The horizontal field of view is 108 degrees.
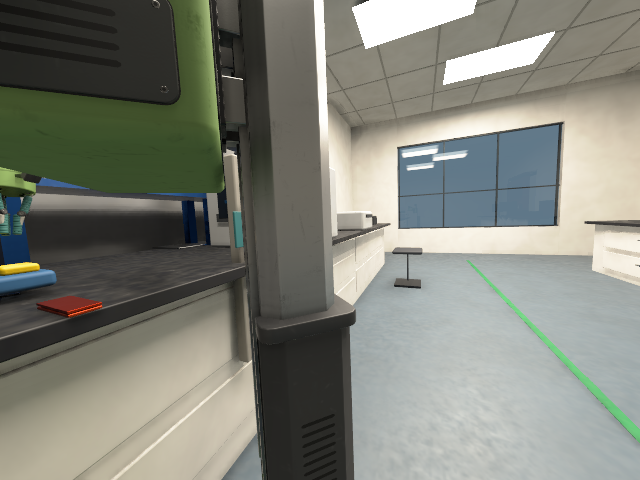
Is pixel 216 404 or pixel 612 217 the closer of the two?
pixel 216 404

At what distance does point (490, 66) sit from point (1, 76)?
5547 millimetres

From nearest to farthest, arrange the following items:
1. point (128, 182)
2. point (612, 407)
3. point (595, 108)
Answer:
point (128, 182)
point (612, 407)
point (595, 108)

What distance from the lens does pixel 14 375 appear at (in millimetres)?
434

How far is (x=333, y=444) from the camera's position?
25.6 centimetres

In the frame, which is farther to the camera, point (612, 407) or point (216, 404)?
point (612, 407)

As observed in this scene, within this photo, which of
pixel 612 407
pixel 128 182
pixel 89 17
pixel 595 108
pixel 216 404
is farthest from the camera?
pixel 595 108

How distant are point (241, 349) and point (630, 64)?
7.353m

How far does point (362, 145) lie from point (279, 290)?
6674 mm

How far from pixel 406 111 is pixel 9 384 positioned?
6.599 metres

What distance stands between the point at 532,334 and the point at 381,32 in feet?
12.351

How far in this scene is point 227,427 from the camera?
90.9cm

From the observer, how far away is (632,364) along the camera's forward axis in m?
1.439

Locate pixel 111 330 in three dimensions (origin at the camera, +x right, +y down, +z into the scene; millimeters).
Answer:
(-516, 224, 576)

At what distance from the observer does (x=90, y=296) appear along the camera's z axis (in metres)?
0.543

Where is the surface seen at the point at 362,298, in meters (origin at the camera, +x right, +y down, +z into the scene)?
(0.509, 0.701, 2.792)

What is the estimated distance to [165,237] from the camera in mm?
1721

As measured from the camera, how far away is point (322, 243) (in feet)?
0.817

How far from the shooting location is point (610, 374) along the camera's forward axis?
1361mm

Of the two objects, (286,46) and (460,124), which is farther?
(460,124)

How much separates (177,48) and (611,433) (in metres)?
1.859

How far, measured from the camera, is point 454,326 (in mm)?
2012

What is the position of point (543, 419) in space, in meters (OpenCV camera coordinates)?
(1.044, 0.839, 1.089)
